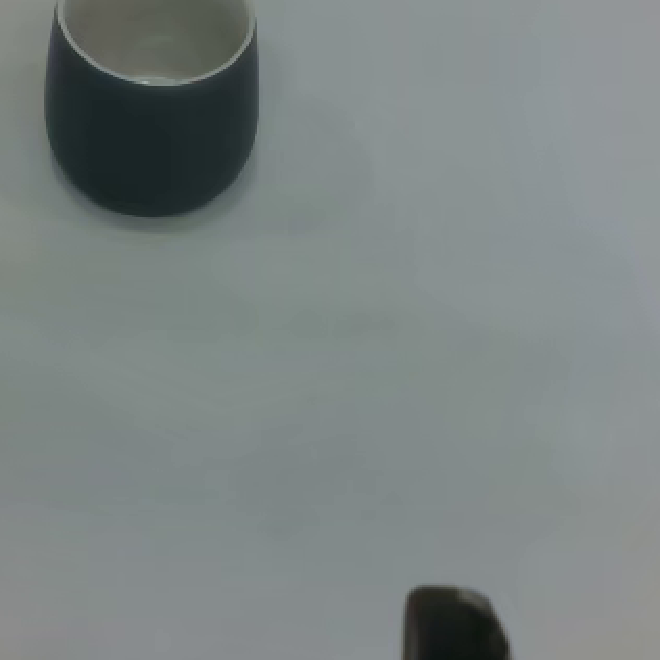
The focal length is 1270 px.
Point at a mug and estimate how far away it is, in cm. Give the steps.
Pixel: (153, 46)
Edges: (46, 73), (257, 73)
Span in the image = 257 - 46 = 211 px
Actual span ≈ 8.8 cm
Depth = focal length · actual span / span in the image = 1270 · 8.8 / 211 = 53.0 cm
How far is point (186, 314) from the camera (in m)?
0.533
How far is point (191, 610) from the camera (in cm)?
46.9
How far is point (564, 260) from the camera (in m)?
0.559
